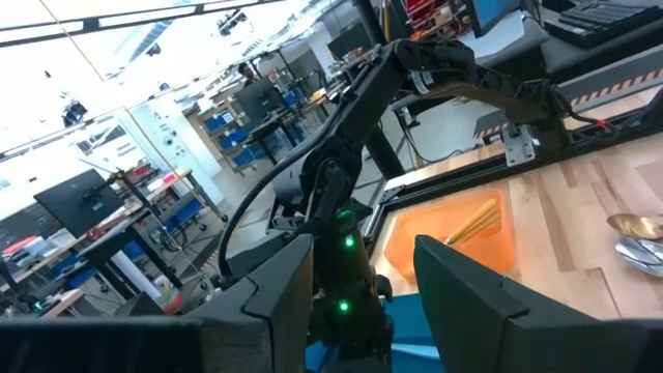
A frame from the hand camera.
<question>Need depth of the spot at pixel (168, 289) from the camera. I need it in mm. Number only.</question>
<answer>3245</answer>
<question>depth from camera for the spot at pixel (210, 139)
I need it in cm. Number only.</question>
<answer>549.4</answer>
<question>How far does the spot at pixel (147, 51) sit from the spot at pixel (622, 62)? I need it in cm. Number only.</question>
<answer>548.4</answer>
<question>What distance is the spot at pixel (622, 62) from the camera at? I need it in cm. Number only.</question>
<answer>79.7</answer>
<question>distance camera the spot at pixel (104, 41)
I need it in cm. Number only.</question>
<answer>428.9</answer>
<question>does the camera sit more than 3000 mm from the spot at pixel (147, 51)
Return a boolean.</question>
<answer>True</answer>
